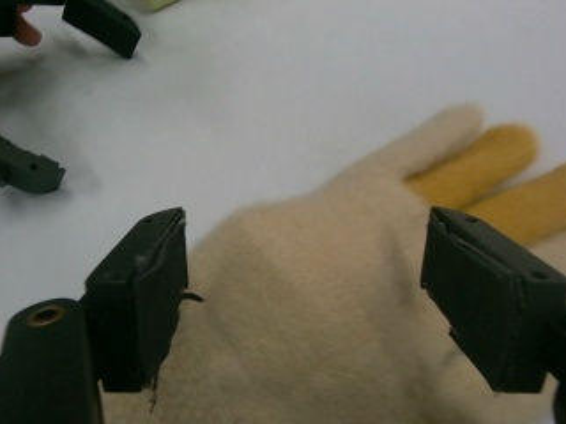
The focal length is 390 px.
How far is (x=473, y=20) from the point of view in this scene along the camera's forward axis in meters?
0.206

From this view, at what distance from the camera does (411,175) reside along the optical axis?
0.158 meters

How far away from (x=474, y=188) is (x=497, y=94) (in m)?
0.062

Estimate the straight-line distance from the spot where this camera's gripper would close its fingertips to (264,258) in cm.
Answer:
2.3

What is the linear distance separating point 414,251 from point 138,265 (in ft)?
0.291

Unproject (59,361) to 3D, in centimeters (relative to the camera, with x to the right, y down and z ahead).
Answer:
(-3.1, 2.1, 5.3)

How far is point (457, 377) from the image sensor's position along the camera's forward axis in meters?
0.098

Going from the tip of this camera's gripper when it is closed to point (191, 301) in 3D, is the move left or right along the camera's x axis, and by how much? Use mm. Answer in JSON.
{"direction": "left", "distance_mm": 36}

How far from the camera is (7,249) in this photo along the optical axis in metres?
0.165

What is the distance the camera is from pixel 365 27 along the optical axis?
0.213m

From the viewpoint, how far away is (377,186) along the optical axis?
150 mm

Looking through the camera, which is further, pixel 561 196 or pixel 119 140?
pixel 119 140

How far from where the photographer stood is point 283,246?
0.436 feet

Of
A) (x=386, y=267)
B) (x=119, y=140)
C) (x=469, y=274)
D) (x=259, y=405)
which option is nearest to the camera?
(x=469, y=274)

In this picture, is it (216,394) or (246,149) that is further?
(246,149)

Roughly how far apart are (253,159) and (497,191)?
0.101m

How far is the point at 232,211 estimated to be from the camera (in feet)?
0.533

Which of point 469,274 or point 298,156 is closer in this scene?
point 469,274

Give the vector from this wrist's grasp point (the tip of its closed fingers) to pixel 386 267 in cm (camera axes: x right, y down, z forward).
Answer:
(2.6, 1.1, 0.9)

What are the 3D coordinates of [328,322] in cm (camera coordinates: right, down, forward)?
(1.3, 3.1, 10.9)

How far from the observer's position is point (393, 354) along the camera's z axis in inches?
4.02

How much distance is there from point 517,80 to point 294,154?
0.110 metres

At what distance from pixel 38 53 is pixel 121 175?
0.425 ft

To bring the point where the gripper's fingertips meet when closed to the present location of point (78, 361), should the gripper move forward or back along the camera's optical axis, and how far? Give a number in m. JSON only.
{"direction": "back", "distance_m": 0.060}

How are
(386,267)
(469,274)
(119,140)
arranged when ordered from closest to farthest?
(469,274), (386,267), (119,140)

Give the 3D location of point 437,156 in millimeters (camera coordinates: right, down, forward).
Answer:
(63, -23, 159)

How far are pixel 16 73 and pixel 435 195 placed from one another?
0.249 m
